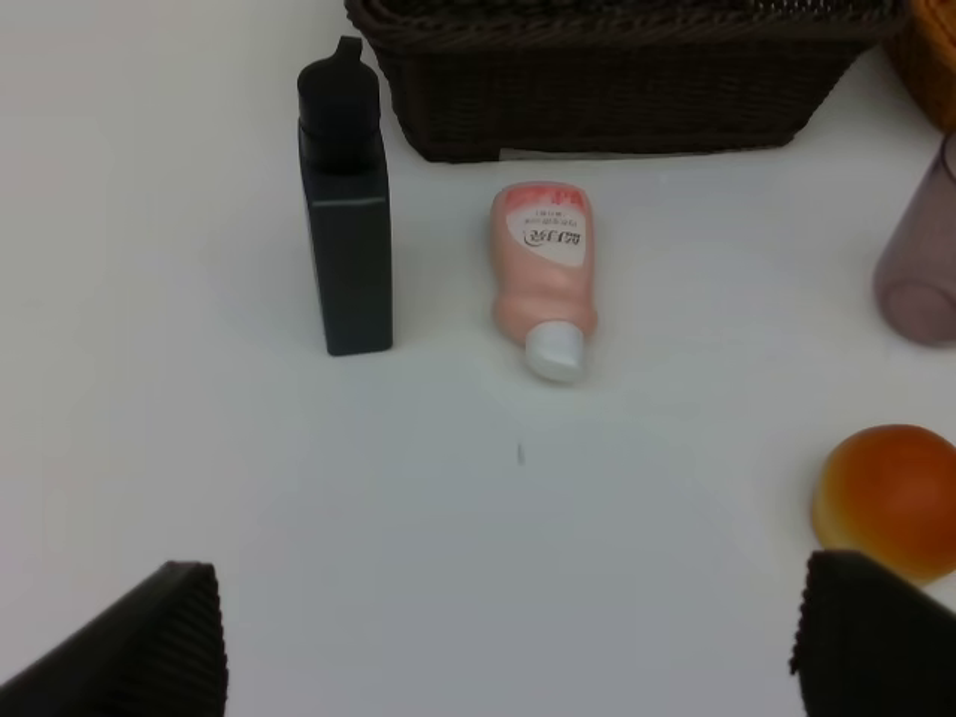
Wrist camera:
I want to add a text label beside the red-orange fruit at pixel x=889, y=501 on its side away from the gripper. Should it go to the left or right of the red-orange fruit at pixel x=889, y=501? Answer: right
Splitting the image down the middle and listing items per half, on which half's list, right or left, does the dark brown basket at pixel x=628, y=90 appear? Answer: right
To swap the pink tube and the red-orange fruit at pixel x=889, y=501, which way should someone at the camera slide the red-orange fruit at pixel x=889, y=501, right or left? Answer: left
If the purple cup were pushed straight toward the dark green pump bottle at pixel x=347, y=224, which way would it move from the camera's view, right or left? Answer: left
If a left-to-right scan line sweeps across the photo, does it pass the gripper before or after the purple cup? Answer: before
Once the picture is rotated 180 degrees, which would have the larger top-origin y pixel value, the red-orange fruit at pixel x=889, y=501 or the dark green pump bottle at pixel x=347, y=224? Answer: the dark green pump bottle
